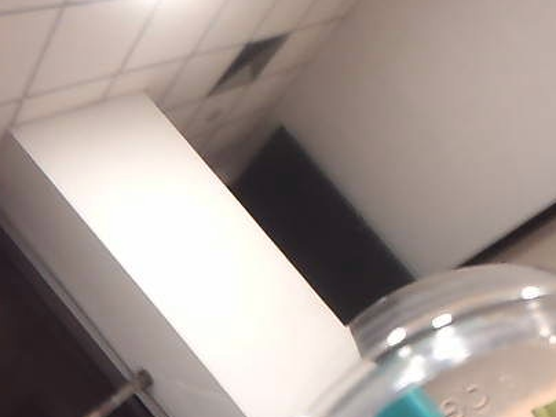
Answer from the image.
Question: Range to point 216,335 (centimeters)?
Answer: Roughly 277.5 cm from the viewpoint.

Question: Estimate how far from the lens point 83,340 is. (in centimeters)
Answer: 294.1 cm or so.

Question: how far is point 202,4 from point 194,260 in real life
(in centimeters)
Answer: About 109.3 cm apart.

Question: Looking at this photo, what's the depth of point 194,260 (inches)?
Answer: The depth is 111.2 in.

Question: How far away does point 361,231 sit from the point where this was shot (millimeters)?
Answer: Depth: 4177 mm.

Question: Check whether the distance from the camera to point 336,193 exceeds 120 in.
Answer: Yes

